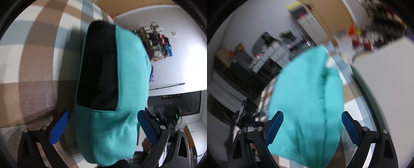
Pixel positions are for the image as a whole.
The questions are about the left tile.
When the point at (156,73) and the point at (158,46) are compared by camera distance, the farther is the point at (156,73).
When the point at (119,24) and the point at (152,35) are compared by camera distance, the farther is the point at (119,24).
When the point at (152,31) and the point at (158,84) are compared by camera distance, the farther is the point at (158,84).
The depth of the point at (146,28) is 0.886 meters.
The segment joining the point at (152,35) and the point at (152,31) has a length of 0.088 meters.
